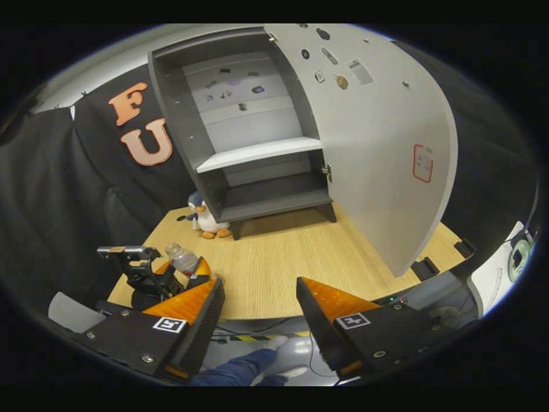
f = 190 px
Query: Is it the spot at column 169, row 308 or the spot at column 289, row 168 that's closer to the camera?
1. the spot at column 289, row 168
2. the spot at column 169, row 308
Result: 2
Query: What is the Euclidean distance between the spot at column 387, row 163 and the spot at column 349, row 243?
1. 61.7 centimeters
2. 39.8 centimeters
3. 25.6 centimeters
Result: 2
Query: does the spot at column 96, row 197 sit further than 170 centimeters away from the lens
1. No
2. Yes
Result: 1
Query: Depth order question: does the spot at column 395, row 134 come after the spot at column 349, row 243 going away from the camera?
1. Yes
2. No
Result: 2
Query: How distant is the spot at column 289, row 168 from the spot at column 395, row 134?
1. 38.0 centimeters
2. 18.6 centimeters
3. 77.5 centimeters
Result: 3
